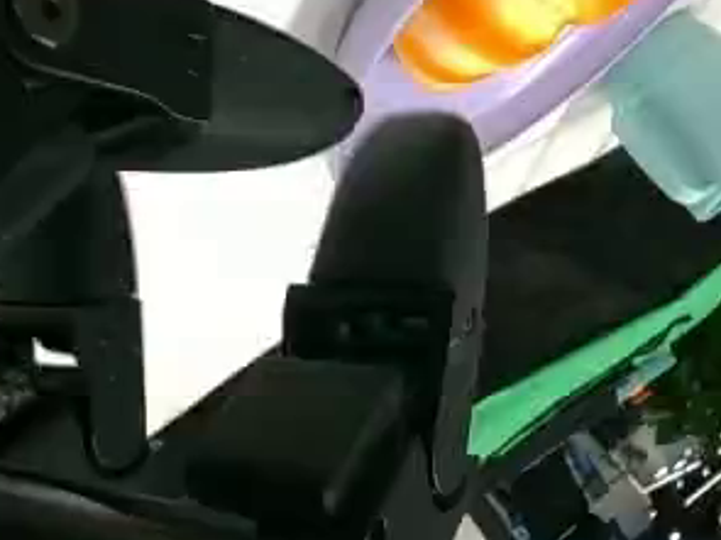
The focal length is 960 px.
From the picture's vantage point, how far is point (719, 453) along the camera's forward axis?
444.6 cm

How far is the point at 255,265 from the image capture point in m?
0.438

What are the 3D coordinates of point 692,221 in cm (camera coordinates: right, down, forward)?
(35.4, -5.1, 103.5)

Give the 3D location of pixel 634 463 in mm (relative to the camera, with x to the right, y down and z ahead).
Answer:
(1310, 930, 4578)

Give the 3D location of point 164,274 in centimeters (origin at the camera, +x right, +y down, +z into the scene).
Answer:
(-7.8, 0.2, 38.1)

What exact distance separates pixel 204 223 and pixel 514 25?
0.139 m

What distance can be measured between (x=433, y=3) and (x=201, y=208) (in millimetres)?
116

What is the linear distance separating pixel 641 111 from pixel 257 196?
0.248 metres

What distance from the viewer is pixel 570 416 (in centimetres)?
129.8

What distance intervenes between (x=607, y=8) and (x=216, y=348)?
0.895ft

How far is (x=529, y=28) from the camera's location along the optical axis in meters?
0.300

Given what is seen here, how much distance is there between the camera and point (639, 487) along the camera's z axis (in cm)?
457.7

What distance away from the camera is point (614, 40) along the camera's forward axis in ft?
1.417

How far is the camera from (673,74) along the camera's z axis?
20.47 inches

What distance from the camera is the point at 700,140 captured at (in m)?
0.512

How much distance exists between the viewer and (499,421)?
3.364ft
